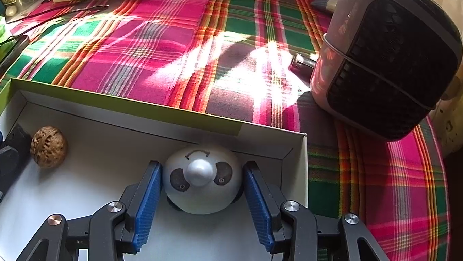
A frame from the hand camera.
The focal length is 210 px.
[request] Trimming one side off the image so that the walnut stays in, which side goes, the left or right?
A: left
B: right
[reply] B
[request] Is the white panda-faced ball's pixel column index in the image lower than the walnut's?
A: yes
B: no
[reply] B
